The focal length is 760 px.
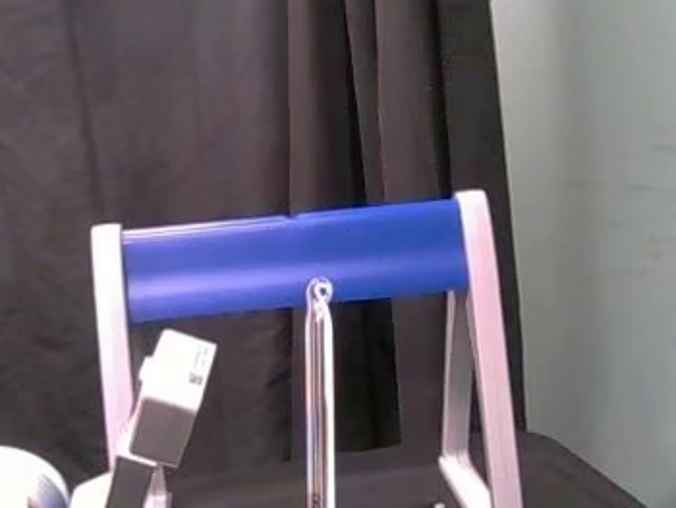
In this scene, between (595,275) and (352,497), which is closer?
(352,497)

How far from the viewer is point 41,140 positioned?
1.245m

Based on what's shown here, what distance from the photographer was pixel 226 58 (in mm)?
1185

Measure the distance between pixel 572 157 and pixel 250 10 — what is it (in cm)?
54.1

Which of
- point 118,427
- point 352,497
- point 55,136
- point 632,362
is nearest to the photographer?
point 118,427

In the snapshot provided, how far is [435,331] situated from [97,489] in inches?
25.32

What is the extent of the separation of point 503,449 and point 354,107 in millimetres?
627

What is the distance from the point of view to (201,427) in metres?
1.223

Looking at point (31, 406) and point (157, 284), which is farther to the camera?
point (31, 406)

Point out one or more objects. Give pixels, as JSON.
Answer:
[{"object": "thermometer", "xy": [317, 414]}]

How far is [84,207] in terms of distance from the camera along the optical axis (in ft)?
4.126

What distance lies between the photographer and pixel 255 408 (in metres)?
1.202

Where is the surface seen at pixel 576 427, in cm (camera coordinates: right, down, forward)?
(39.5, 29.0, 129.3)

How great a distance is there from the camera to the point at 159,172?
4.051ft

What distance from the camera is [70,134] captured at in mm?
1238

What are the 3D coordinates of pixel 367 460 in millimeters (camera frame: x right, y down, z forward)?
(29, 207, 762)

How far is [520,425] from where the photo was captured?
986 millimetres

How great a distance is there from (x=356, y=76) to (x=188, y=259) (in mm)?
531
